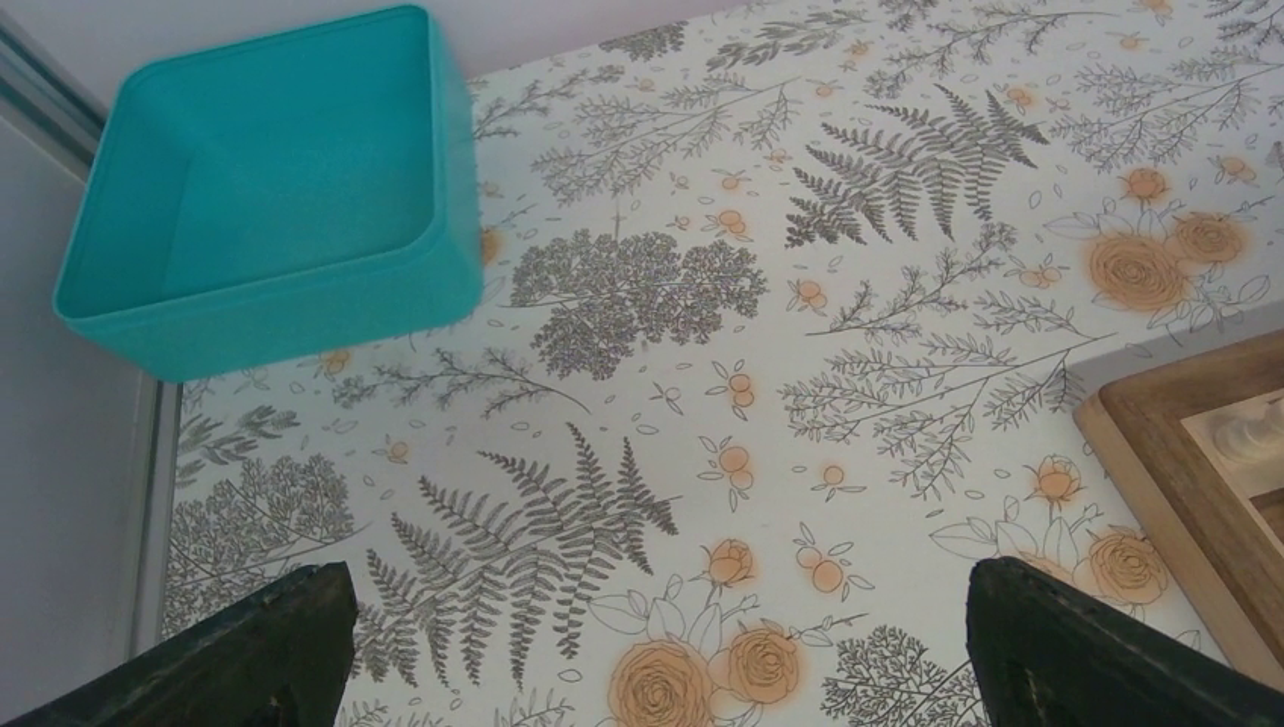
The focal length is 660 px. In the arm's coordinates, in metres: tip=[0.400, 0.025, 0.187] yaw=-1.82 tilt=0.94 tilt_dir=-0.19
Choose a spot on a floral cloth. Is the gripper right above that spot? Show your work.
Floral cloth: pixel (871, 218)
Going straight down, the gripper lands at: (701, 674)
Error right in the picture ≈ 0.096 m
Error up in the picture ≈ 0.210 m
Picture right, in the arm's axes = (cos(yaw), sin(yaw)) = (cos(-1.82), sin(-1.82)) = (-0.247, -0.969)
Picture up, in the arm's axes = (-sin(yaw), cos(yaw)) = (0.969, -0.247)
Move = error right × picture right + error up × picture up = 0.096 × (-0.247, -0.969) + 0.210 × (0.969, -0.247) = (0.180, -0.145) m
Target = tip + move = (0.400, 0.025) + (0.180, -0.145) = (0.580, -0.120) m
Length of the move = √(0.180² + (-0.145)²) = 0.231 m
Lined up (within 0.02 m)? 0.231 ≥ 0.02, so no
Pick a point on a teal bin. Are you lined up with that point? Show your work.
Teal bin: pixel (274, 235)
Going straight down, the gripper lands at: (701, 674)
Error right in the picture ≈ -0.235 m
Error up in the picture ≈ 0.228 m
Picture right, in the arm's axes = (cos(yaw), sin(yaw)) = (cos(-1.82), sin(-1.82)) = (-0.247, -0.969)
Picture up, in the arm's axes = (-sin(yaw), cos(yaw)) = (0.969, -0.247)
Move = error right × picture right + error up × picture up = -0.235 × (-0.247, -0.969) + 0.228 × (0.969, -0.247) = (0.279, 0.171) m
Target = tip + move = (0.400, 0.025) + (0.279, 0.171) = (0.679, 0.196) m
Length of the move = √(0.279² + 0.171²) = 0.327 m
Lined up (within 0.02 m)? 0.327 ≥ 0.02, so no
